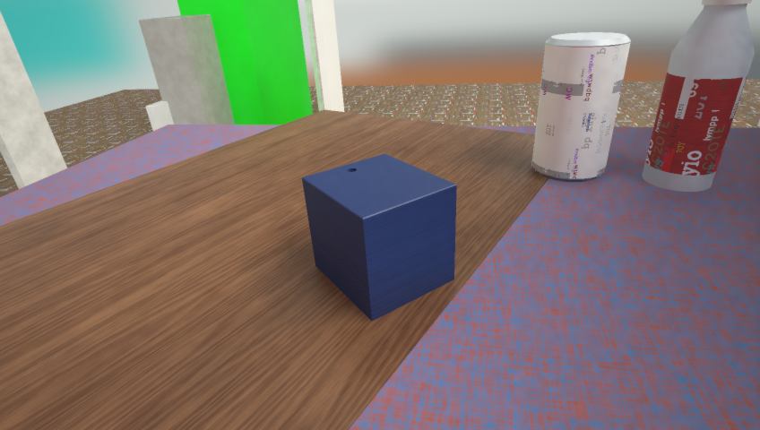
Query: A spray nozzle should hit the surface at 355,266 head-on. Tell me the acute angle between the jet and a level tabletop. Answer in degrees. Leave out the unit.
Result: 0
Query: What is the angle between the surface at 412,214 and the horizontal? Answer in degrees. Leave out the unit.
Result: 90
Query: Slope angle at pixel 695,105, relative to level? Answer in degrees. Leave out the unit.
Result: 90
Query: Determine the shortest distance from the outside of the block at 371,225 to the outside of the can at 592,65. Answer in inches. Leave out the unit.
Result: 7
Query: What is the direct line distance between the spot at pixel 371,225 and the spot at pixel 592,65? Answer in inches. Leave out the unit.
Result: 10
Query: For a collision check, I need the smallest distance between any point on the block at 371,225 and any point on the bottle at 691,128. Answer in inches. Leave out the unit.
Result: 9
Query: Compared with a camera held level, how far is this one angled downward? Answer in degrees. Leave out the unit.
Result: 28
